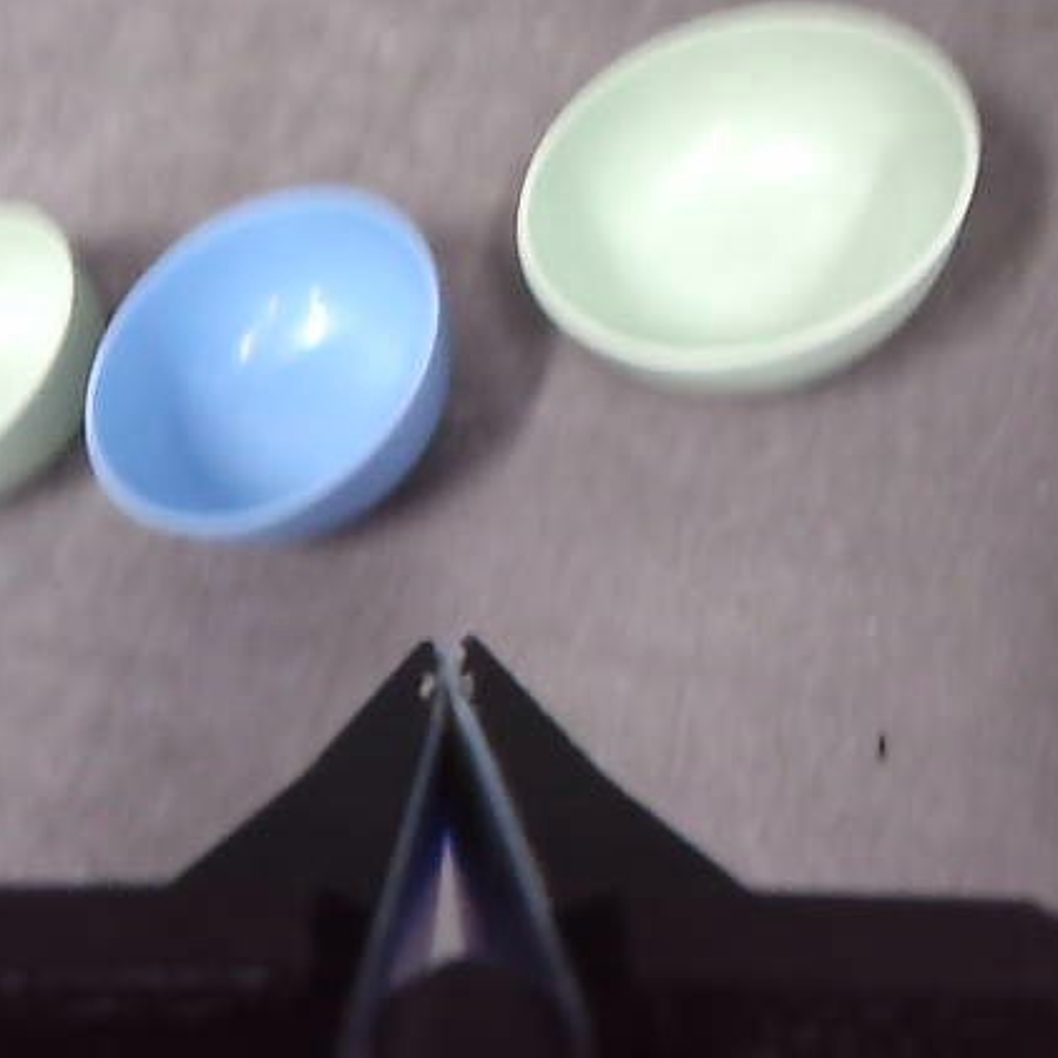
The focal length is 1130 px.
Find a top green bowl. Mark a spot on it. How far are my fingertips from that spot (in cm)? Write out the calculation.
Where the fingertips would meet: pixel (448, 669), depth ≈ 13.4 cm
Top green bowl: pixel (745, 202), depth ≈ 40.2 cm
Forward = object depth − fingertip depth = 40.2 − 13.4 = 26.8 cm
Right of the fingertips ≈ 10.5 cm
Down from the fingertips ≈ -11.4 cm
Distance = √(forward² + right² + down²) = √(26.8² + 10.5² + (-11.4)²) = 31.0 cm
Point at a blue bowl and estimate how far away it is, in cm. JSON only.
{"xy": [270, 373], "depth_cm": 44.9}
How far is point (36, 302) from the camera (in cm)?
49.6
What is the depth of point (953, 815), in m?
0.294
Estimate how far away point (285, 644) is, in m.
0.393
